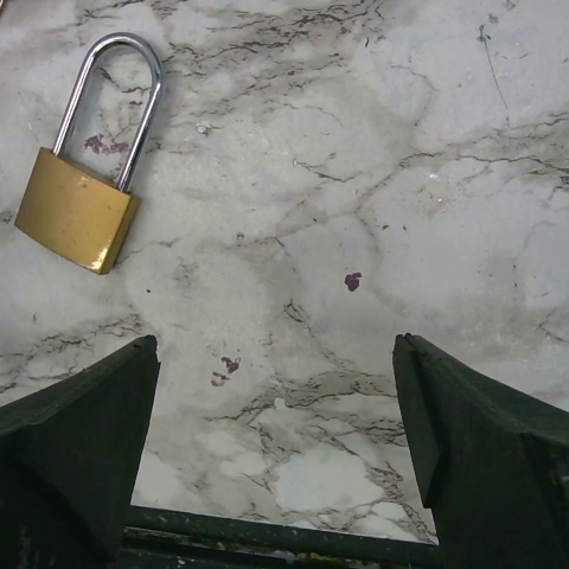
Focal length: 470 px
[request] Gripper yanks the brass padlock sideways, camera view: which way does it go, right or left?
[reply] right
[request] If this image were displayed normally, would the brass padlock show up on the right or left half?
[reply] left
